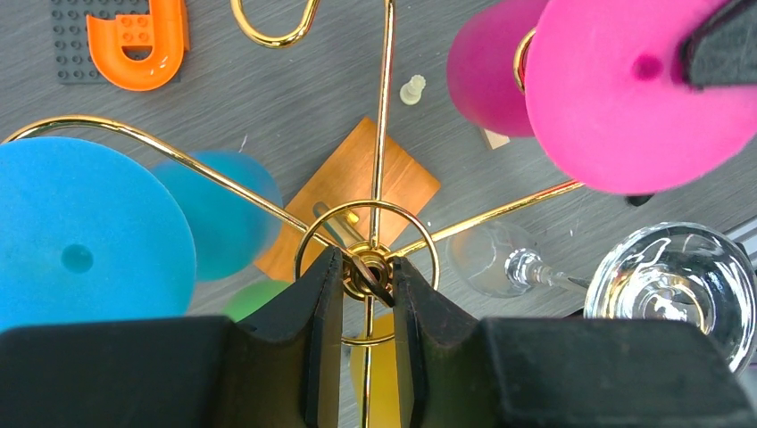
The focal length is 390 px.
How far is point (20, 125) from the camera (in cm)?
42.8
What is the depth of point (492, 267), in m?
0.485
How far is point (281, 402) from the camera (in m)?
0.053
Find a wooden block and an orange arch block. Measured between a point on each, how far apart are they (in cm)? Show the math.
Wooden block: pixel (337, 185), depth: about 44.6 cm
Orange arch block: pixel (156, 31), depth: about 41.0 cm
Offset in the image plane: about 25.1 cm
Depth offset = 44.6 - 41.0 = 3.6 cm
Total distance = sqrt(offset in the image plane^2 + depth offset^2) = sqrt(25.1^2 + 3.6^2) = 25.4 cm
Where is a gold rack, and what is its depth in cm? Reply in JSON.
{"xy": [366, 254], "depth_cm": 15.3}
